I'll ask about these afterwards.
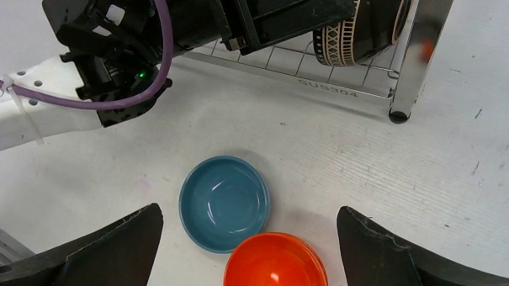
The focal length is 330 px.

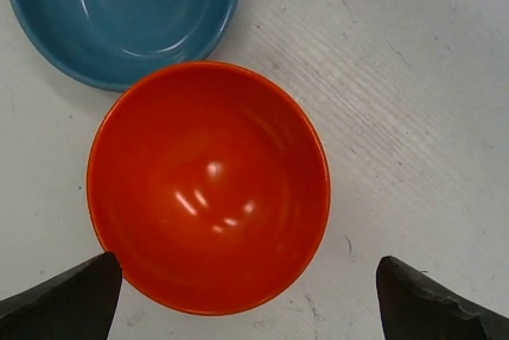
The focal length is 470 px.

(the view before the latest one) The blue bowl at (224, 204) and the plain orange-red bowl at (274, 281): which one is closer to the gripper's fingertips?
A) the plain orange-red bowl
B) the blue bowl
A)
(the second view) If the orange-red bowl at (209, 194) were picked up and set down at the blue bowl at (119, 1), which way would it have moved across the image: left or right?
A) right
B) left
B)
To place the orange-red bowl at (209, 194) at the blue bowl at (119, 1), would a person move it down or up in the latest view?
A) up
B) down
A)
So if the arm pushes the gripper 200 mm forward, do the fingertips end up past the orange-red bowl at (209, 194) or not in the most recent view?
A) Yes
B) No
A)
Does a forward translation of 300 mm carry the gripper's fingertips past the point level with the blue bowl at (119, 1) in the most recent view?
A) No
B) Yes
B)
